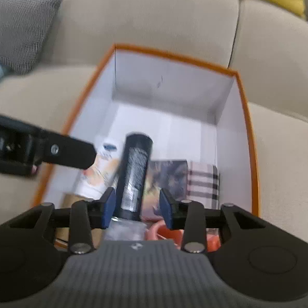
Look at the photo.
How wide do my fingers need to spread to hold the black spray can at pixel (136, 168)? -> 39 mm
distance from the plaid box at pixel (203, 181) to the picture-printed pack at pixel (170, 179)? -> 57 mm
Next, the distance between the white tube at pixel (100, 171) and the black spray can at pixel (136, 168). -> 57 mm
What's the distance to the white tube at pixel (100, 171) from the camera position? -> 285 mm
